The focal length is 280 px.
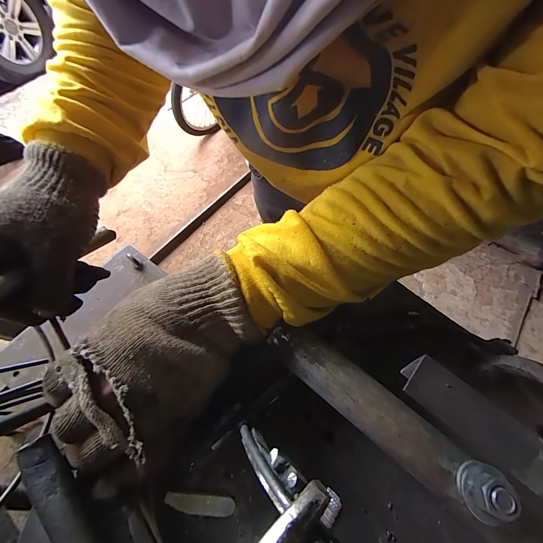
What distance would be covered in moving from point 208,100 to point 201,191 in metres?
1.21

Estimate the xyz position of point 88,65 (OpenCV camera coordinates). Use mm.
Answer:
(-157, -177, 244)

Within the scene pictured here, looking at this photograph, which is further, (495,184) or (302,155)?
(302,155)

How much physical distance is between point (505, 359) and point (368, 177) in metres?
0.17

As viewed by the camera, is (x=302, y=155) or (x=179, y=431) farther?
(x=302, y=155)

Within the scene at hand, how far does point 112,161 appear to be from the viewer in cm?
26.4

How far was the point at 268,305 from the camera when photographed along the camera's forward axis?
186 millimetres

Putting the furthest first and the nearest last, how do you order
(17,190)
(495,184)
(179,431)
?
(17,190) → (179,431) → (495,184)

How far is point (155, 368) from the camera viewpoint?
17.0 centimetres

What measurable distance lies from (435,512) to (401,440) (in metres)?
0.08

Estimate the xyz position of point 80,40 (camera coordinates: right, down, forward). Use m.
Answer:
(-0.164, -0.198, 0.243)

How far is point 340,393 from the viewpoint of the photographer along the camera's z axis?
0.18 metres

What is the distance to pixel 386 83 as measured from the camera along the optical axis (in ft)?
0.60

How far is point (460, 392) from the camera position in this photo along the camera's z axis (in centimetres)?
13.5

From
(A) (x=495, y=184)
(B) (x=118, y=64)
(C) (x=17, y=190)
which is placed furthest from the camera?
(B) (x=118, y=64)

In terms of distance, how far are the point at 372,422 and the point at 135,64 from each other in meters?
0.36

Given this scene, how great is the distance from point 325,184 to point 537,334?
1.39 meters

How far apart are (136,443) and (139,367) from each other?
4.1 cm

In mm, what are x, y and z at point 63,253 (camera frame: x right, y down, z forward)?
(-159, -14, 217)

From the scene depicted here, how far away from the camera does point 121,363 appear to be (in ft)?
0.54

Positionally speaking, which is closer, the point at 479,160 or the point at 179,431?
the point at 479,160

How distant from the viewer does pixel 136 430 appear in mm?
161

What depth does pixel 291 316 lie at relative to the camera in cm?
18.3
